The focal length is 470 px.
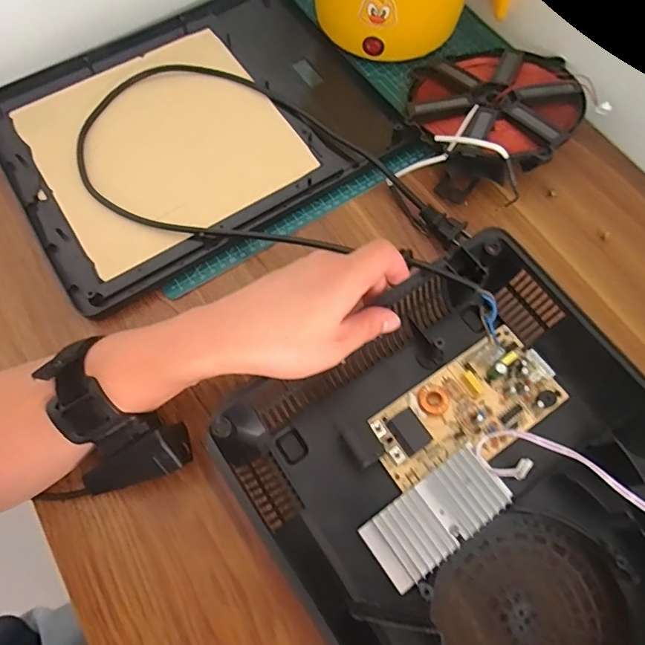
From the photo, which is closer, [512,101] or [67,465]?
[67,465]

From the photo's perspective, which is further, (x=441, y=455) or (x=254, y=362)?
(x=441, y=455)

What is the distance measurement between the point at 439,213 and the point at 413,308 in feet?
0.344

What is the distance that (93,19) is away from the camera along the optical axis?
0.782 m

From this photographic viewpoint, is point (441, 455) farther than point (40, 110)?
No

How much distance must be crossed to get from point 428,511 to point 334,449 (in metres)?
0.080

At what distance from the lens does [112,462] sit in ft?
1.027

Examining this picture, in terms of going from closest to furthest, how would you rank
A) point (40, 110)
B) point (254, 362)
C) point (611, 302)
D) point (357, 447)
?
point (254, 362), point (357, 447), point (611, 302), point (40, 110)

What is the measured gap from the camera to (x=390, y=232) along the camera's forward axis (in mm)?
433

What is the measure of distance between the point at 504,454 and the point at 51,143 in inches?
19.11

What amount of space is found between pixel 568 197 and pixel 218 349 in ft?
1.189

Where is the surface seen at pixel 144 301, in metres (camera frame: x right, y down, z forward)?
(-0.151, -0.018, 0.397)

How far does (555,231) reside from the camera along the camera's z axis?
436mm

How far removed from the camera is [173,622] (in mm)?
314

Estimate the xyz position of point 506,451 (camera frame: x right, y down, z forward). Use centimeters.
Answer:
(13.3, 9.3, 33.9)

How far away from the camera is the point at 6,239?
0.418 metres

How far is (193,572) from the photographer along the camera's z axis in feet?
1.069

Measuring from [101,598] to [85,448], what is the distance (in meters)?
0.103

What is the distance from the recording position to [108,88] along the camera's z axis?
18.64 inches

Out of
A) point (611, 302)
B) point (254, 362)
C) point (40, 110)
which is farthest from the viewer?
point (40, 110)

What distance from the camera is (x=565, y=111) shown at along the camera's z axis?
0.437m

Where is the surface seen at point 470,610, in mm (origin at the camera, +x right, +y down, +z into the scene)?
(96, 187, 305)

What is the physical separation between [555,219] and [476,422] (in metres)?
0.223
